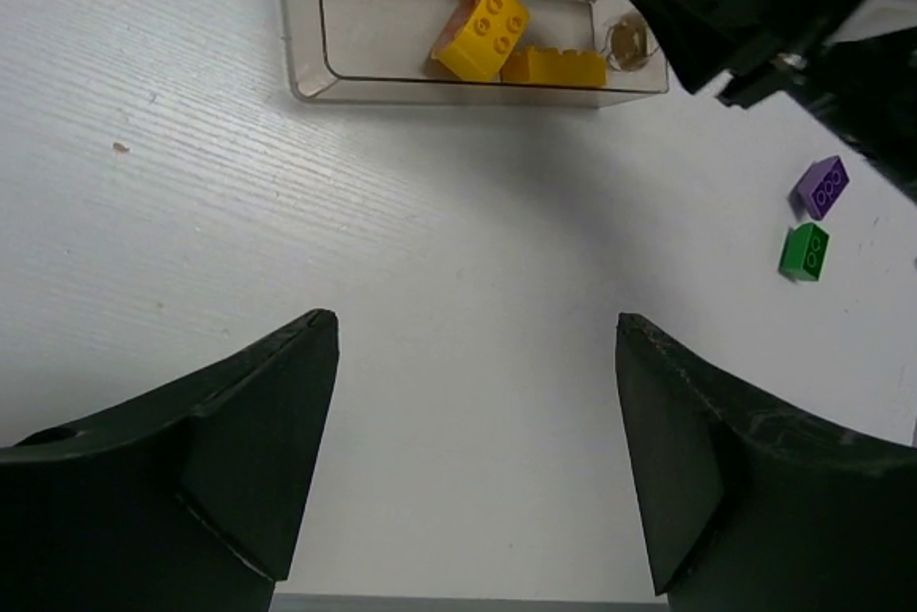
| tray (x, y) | <304, 91> |
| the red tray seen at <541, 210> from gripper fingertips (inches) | not found |
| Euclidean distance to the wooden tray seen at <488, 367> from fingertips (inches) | can't see any wooden tray |
